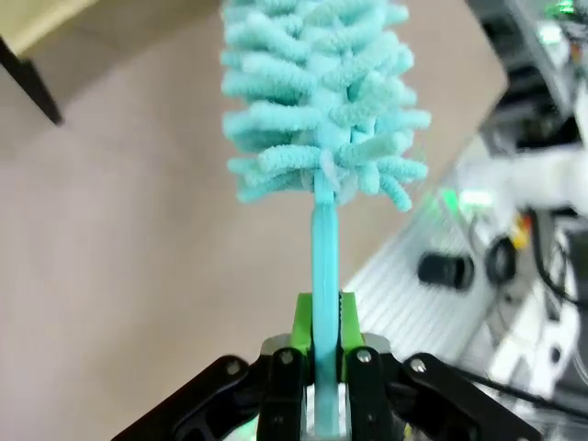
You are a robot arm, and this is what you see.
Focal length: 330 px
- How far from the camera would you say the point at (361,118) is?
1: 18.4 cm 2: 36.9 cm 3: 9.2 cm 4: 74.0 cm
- 3
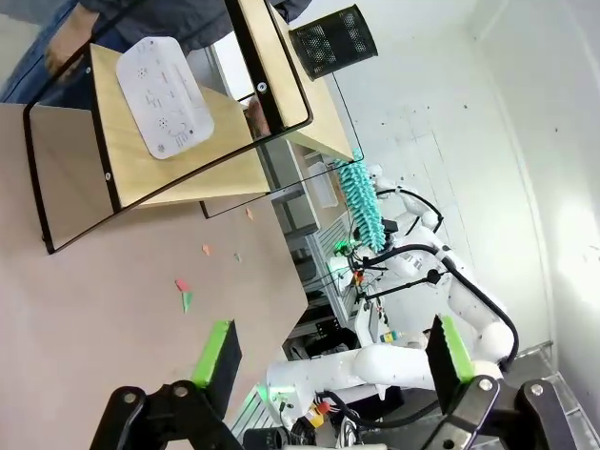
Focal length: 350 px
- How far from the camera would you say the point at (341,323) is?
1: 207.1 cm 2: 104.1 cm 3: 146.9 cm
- 1
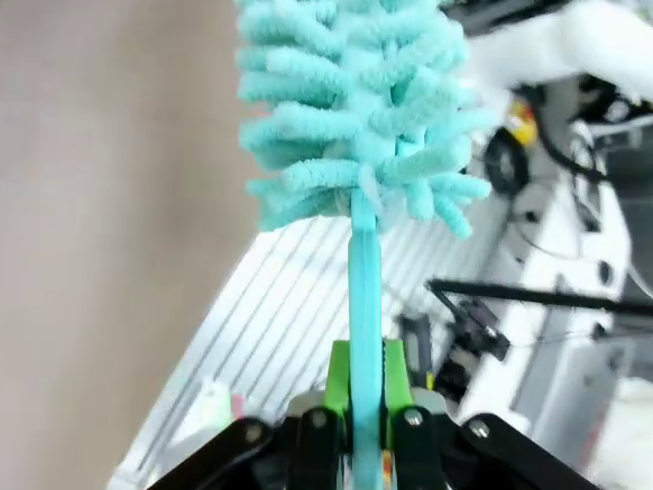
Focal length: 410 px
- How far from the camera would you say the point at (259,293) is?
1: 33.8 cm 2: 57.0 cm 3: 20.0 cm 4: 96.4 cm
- 2
